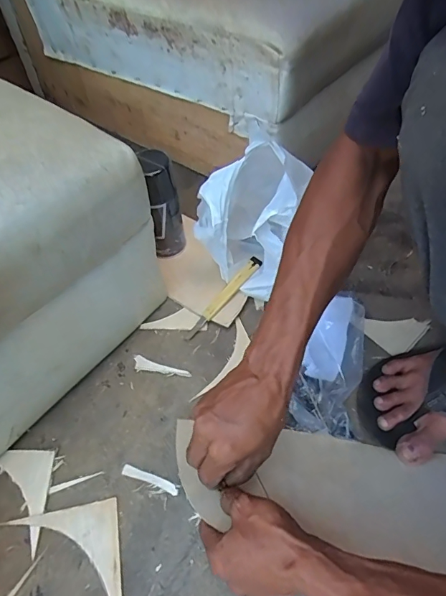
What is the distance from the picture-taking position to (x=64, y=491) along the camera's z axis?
496 millimetres

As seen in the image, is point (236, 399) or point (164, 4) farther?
point (164, 4)

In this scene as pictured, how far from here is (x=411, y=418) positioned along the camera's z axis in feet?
1.67

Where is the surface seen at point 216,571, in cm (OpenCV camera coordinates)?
(-0.5, 23.7, 36.0)

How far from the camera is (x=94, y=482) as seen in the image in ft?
1.64

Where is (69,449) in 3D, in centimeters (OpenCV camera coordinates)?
(-19.5, 19.1, 52.6)

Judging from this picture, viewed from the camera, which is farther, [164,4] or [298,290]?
[164,4]

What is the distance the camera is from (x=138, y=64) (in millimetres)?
765

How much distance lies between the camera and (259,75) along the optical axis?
0.61m

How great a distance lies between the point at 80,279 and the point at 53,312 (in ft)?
0.15

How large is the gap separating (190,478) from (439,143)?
1.218ft

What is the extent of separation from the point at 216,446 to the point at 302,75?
541 millimetres

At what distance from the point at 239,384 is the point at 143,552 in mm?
232

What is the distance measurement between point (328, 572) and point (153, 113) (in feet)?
2.65

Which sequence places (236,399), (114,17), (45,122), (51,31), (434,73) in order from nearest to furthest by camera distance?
(434,73) < (236,399) < (45,122) < (114,17) < (51,31)

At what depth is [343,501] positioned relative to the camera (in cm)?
44.0

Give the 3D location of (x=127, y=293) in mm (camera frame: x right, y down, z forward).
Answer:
(-125, -6, 549)

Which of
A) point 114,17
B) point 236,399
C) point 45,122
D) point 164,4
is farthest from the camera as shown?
point 114,17

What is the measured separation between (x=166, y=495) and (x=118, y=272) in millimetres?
271

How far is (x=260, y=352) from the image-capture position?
1.303 feet

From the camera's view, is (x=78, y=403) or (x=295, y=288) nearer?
(x=295, y=288)

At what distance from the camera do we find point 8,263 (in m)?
0.37

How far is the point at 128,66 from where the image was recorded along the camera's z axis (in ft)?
2.58
